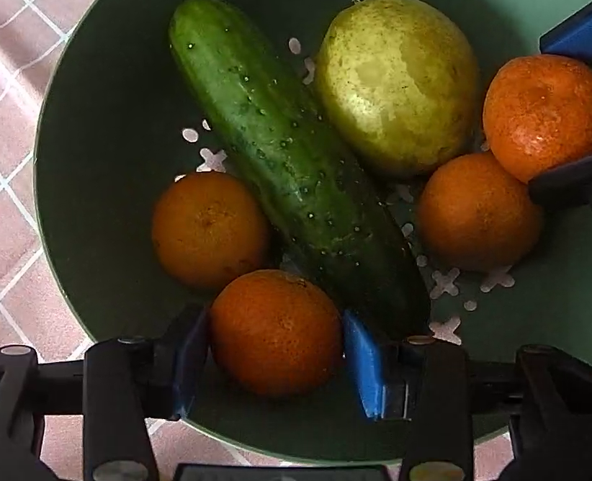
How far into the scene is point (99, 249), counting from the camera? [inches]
Roughly 6.3 in.
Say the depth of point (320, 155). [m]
It's about 0.172 m away.
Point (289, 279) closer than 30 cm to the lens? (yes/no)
yes
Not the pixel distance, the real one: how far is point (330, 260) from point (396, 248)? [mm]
About 23 mm, straight-line.
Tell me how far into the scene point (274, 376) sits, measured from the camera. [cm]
14.1 cm.
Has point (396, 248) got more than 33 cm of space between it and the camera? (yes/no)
no
